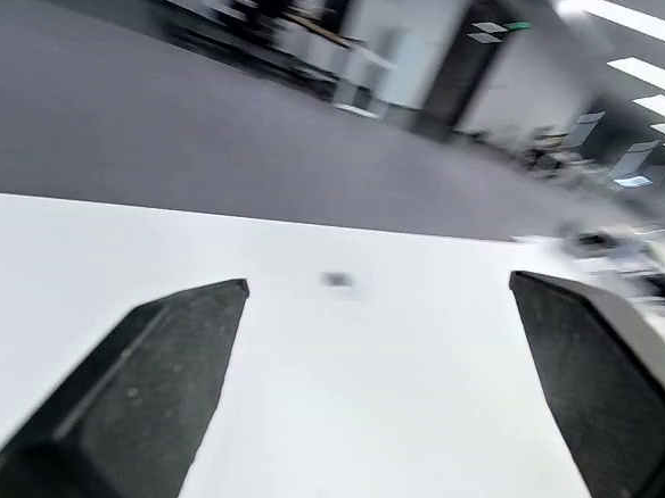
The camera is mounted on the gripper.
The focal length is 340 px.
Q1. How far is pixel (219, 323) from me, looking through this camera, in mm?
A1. About 84 mm.

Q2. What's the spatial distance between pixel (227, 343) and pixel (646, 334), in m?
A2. About 0.09 m.

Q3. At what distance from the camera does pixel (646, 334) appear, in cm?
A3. About 6 cm.

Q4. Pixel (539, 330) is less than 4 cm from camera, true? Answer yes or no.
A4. No.

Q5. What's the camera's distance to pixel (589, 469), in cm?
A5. About 6 cm.

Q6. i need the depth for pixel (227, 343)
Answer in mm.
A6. About 89 mm.

